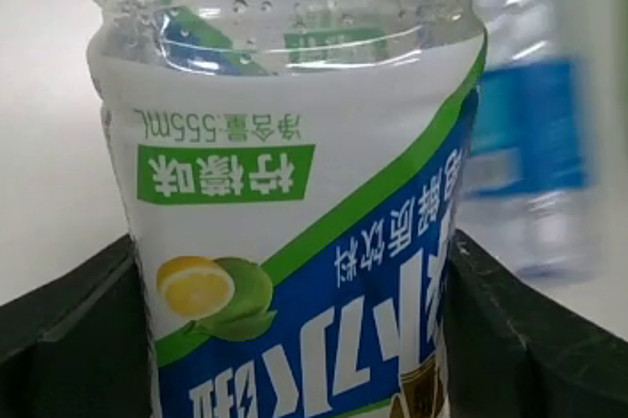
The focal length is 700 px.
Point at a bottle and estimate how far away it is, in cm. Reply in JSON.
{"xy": [525, 209], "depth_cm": 32.7}
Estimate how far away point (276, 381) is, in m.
0.111
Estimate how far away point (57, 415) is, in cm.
8.6
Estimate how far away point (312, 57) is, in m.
0.093
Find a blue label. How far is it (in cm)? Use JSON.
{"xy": [525, 148], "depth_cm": 32.7}
